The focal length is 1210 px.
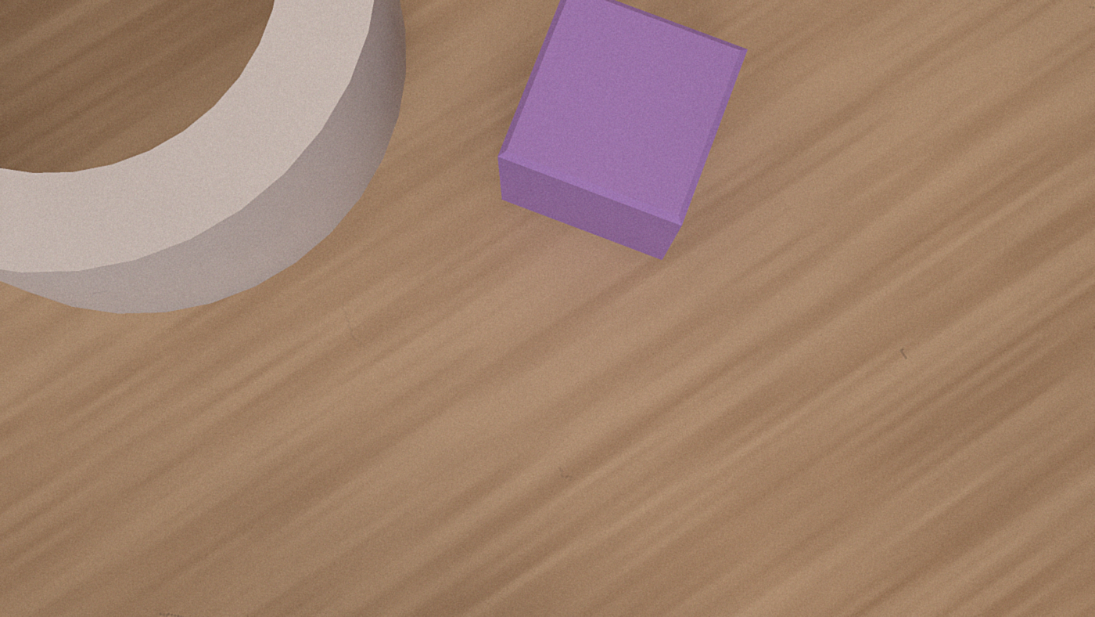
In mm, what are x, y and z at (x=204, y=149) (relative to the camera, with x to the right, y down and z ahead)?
(-58, -27, 205)

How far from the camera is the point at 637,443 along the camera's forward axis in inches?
9.69

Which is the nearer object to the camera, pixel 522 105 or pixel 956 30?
pixel 522 105

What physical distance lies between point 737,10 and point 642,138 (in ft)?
0.190

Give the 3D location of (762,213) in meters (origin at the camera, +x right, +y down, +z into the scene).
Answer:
(0.045, -0.020, 0.254)

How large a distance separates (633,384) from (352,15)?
92 mm

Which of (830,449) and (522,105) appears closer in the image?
(522,105)

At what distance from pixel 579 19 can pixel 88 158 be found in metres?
0.109

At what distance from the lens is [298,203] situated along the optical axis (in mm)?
222

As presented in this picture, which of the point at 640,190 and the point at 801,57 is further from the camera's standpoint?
the point at 801,57

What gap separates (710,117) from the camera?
22.0cm

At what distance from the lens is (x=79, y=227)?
0.202 m

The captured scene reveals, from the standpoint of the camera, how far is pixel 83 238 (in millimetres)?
202

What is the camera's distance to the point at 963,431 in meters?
0.247

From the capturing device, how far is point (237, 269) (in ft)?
0.763

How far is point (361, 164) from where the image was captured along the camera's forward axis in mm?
240
